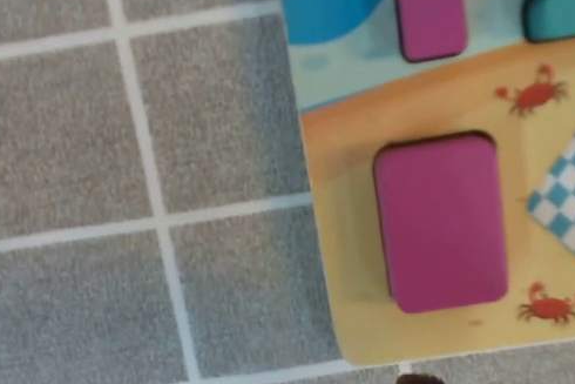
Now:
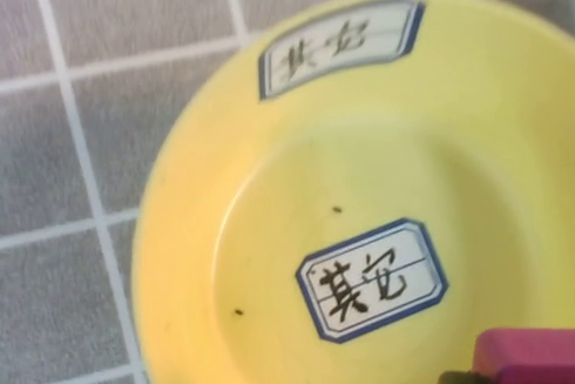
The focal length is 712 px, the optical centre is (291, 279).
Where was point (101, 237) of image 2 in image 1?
out of view
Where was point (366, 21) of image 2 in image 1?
out of view
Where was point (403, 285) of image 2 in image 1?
out of view
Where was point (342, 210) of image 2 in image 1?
out of view
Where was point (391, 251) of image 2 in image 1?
out of view
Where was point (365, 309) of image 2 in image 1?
out of view
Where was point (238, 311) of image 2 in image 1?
out of view
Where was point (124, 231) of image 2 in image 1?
out of view
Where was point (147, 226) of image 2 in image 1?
out of view
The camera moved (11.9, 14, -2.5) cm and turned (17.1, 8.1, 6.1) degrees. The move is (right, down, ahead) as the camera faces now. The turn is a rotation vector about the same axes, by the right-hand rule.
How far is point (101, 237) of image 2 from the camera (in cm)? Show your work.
Same point in image 1: out of view, so can't triangulate
Depth by eye ≈ 18.1 cm
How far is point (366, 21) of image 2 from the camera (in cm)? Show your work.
Same point in image 1: out of view, so can't triangulate
Depth by eye ≈ 15.0 cm
